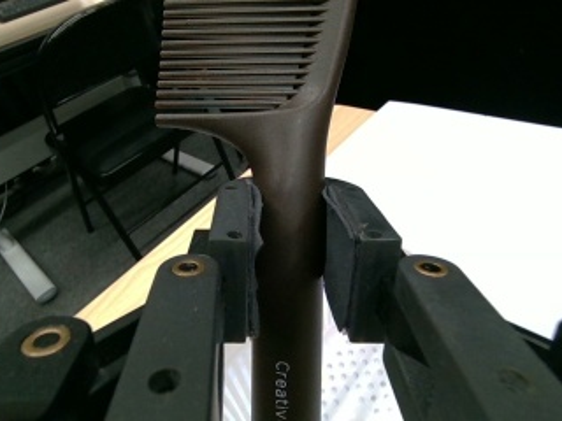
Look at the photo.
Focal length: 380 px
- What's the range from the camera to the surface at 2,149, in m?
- Around 1.259 metres.
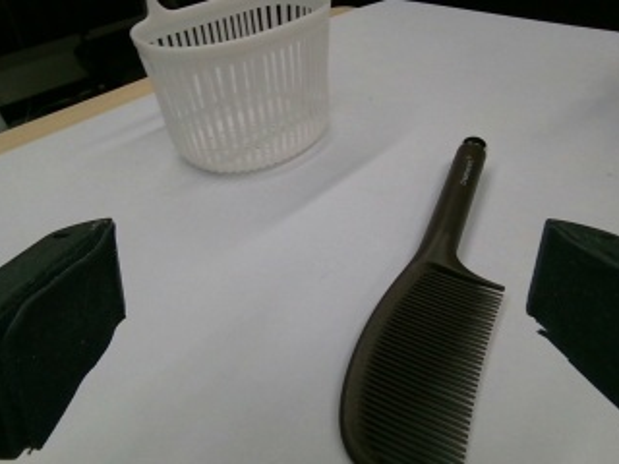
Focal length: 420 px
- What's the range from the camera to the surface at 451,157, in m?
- Around 0.305 metres.
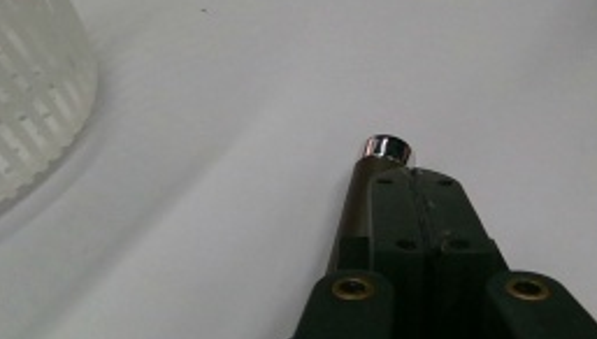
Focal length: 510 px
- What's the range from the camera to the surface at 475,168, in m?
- Around 0.174 metres.
